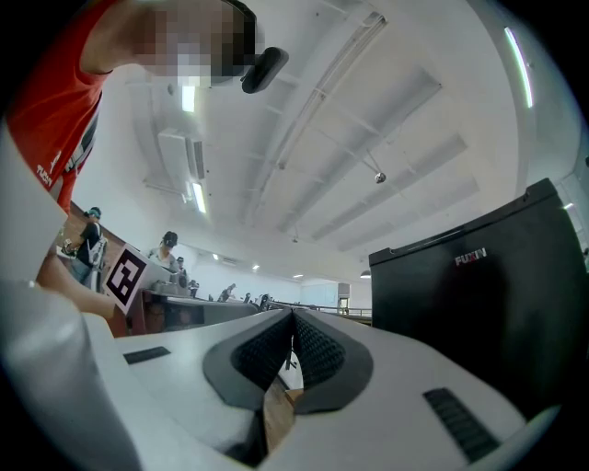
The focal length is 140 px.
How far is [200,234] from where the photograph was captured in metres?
4.431

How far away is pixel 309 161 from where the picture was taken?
273.2cm

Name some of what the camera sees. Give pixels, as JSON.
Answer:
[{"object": "fridge", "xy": [488, 286]}]

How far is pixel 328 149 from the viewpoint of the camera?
7.995 feet

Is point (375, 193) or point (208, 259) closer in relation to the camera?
point (375, 193)

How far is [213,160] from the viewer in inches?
103.59

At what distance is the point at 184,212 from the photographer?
4247 mm

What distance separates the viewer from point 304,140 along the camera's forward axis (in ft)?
7.535

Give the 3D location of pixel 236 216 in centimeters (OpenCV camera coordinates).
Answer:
(-204.1, -74.1, 465.8)

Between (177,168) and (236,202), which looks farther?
(236,202)

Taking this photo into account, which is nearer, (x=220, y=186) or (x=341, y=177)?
(x=341, y=177)

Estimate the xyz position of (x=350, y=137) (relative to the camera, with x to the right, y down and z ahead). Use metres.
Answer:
(1.025, -1.835, 2.126)

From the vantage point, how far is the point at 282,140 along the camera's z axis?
208.2cm

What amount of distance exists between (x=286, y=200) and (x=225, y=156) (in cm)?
194.6

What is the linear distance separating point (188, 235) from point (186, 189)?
229.0cm

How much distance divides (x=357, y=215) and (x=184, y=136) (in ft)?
14.618

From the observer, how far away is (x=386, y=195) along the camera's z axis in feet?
10.506

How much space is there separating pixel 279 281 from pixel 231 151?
5547 mm
